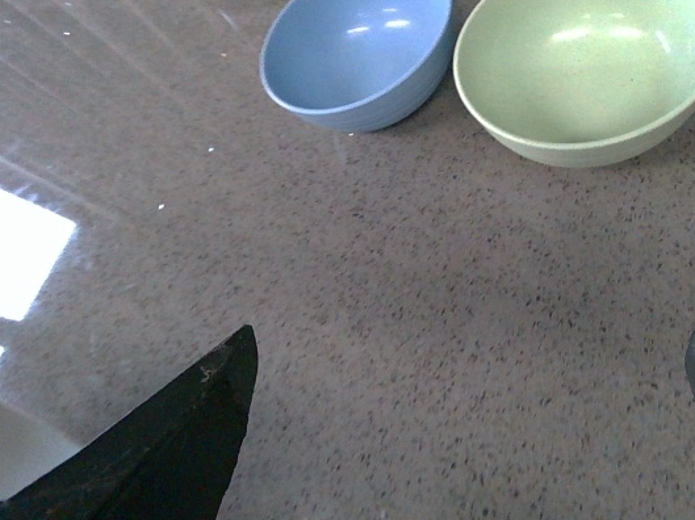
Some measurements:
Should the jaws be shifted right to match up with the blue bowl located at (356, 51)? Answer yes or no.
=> no
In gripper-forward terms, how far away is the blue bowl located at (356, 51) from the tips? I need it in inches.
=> Something like 12.6 in.
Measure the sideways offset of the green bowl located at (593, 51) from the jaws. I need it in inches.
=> From here, 3.8 in right.
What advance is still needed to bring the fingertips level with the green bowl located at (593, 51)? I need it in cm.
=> Roughly 24.9 cm ahead of the tips.
